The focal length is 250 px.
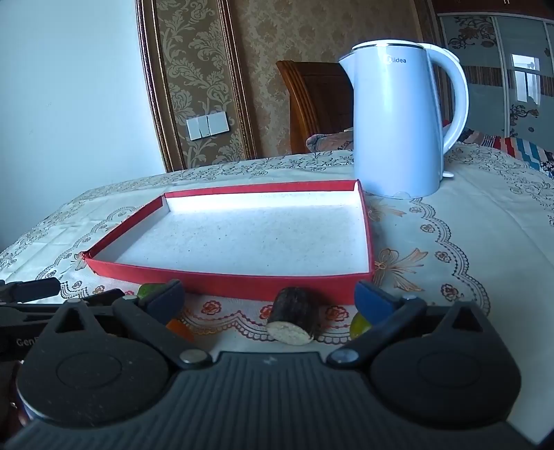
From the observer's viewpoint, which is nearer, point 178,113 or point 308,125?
point 178,113

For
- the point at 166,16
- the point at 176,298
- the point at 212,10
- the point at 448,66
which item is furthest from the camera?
the point at 212,10

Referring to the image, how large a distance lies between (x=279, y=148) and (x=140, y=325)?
1.28 m

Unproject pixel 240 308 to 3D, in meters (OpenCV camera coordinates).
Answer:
(-0.023, 0.075, 0.207)

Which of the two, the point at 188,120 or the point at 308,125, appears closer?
the point at 188,120

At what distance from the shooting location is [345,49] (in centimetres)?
133.3

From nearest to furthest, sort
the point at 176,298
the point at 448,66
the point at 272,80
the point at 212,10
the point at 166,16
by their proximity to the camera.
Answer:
the point at 176,298 < the point at 448,66 < the point at 166,16 < the point at 212,10 < the point at 272,80

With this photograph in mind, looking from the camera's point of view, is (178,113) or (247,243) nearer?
(247,243)

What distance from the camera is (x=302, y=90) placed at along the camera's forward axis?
44.61 inches

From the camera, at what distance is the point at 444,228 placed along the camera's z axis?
0.25m

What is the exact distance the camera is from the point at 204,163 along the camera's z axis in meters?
1.05

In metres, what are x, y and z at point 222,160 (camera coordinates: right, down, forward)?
(-0.199, -0.255, 1.091)

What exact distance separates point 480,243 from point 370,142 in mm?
210

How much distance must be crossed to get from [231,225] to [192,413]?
307 mm

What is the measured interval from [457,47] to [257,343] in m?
3.83

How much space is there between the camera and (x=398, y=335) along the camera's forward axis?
0.07m

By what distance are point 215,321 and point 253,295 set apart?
0.125 ft

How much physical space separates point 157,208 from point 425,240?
1.267 ft

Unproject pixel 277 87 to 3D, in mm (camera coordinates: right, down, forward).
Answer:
(44, -657, 1175)

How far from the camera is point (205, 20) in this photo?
83.9 cm

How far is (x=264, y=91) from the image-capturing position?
1144 millimetres

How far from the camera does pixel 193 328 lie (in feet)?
0.63

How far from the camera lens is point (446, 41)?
213.1 cm
